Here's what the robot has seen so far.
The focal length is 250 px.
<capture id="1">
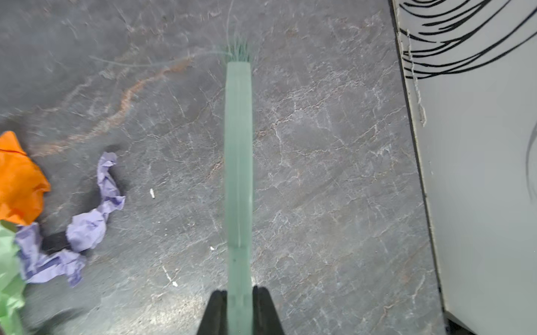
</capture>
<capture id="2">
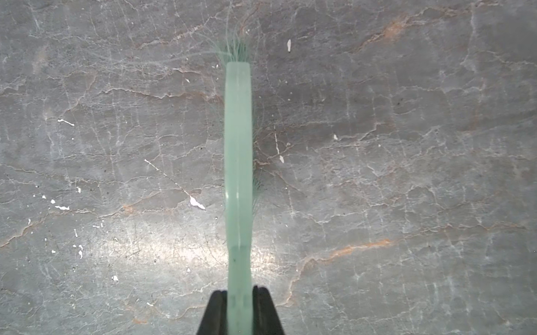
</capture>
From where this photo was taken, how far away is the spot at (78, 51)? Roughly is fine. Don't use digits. Twenty centimetres.
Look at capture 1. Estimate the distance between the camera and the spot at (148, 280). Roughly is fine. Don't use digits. Twenty-four centimetres.
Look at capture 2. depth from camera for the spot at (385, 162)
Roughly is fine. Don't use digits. Twenty-three centimetres.
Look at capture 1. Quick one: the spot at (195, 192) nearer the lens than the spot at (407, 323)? Yes.
